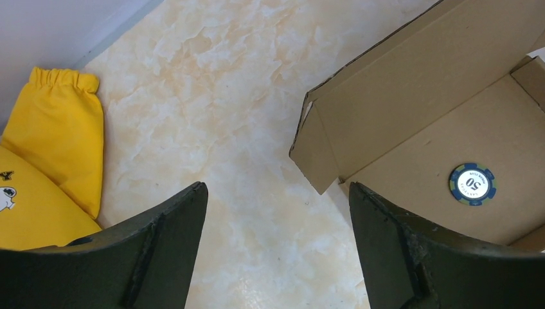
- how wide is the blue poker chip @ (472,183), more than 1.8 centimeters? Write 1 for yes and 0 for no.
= 1
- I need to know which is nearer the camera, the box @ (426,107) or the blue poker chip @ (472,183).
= box
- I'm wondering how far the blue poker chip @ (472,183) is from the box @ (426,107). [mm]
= 96
